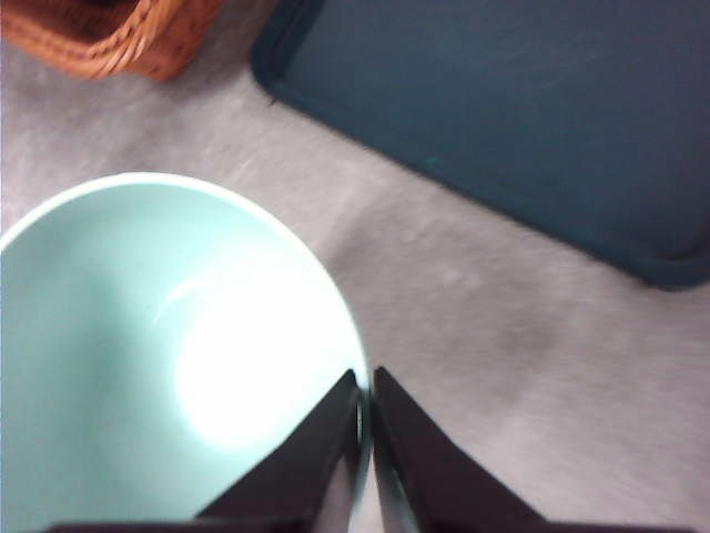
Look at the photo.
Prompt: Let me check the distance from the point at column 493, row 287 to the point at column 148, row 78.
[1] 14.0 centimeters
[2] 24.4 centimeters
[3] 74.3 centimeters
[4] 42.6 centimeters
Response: 2

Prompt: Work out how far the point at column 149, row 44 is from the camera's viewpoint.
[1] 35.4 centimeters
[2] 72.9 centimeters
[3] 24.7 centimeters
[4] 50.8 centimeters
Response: 3

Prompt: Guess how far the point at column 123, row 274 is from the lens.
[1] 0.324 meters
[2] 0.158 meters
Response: 2

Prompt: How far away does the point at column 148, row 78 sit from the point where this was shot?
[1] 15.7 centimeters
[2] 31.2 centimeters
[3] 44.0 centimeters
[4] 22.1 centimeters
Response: 2

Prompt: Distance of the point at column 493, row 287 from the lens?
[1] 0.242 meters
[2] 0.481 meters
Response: 1

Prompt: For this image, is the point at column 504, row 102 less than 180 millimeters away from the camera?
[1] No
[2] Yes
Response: 1

